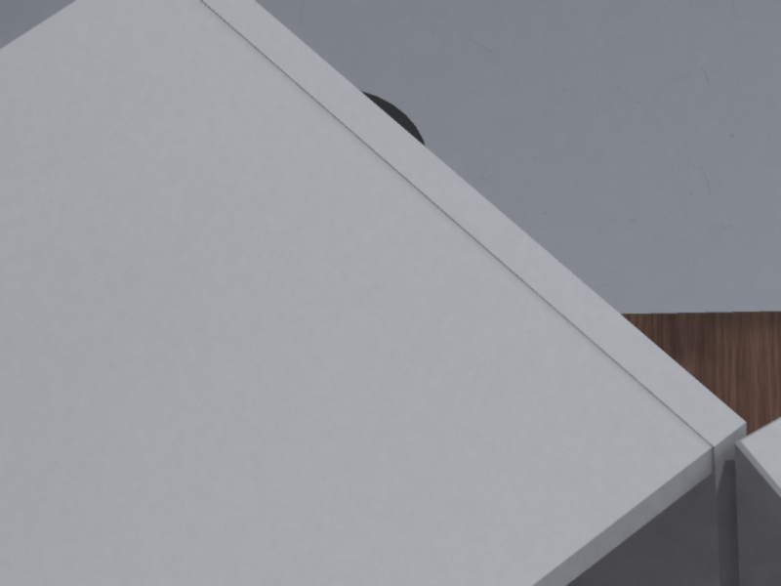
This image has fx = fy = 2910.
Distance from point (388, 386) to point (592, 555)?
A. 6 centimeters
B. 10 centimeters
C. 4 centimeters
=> A
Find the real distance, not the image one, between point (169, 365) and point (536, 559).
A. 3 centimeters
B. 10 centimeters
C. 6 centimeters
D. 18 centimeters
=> B
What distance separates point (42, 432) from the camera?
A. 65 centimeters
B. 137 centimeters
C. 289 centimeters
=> A
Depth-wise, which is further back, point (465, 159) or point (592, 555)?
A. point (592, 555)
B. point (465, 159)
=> B
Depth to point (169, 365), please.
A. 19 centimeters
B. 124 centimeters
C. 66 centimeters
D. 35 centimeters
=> C
